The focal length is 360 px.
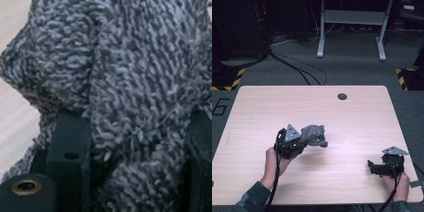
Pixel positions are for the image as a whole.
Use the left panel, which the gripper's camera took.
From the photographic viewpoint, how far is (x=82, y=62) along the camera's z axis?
0.303 feet

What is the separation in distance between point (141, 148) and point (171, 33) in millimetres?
27

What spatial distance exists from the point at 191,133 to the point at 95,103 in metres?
0.025

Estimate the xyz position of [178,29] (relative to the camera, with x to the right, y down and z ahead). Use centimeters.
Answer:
(1.7, -1.8, 8.4)

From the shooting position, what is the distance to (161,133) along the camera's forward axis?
0.280ft

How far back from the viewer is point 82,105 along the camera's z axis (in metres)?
0.095

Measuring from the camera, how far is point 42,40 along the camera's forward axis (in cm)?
9.3

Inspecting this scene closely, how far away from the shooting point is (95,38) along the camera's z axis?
90mm

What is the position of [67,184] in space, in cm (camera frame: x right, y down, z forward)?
(-0.8, 1.7, 7.6)

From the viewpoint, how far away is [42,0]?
3.69 inches

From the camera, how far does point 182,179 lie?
86mm

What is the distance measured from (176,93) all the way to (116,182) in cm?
2.5

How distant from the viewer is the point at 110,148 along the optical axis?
0.277ft

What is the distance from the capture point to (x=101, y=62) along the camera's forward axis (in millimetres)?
87

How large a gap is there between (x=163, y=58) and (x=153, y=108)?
12 mm

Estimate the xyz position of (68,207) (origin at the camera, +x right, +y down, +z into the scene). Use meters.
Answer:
(-0.008, 0.022, 0.078)
